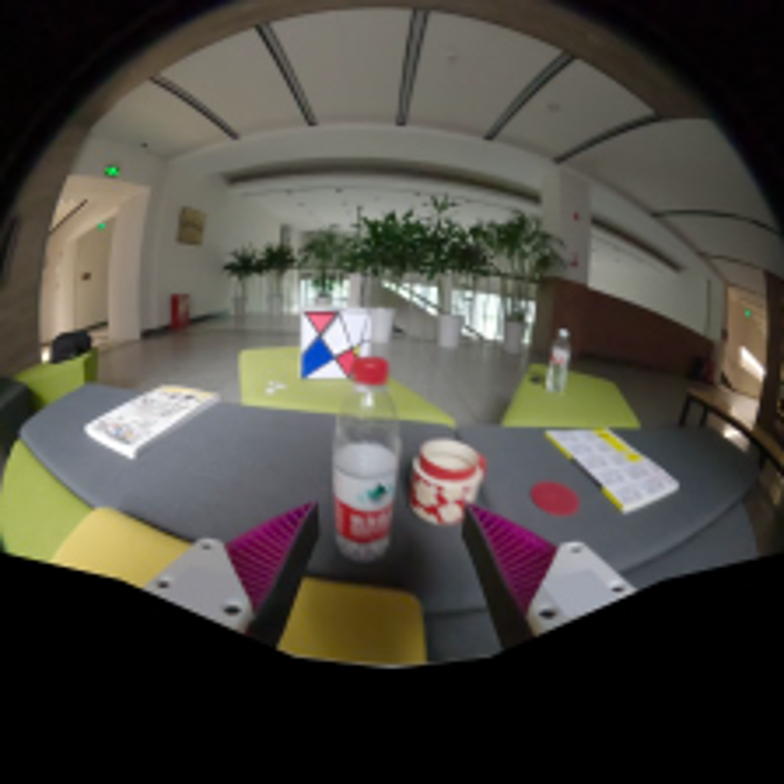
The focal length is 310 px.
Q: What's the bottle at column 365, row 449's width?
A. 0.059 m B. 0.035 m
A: A
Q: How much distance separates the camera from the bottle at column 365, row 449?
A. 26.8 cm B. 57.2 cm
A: A
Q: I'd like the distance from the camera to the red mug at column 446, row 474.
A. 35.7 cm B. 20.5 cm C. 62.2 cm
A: A
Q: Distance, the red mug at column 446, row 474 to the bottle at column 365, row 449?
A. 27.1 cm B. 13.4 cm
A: B
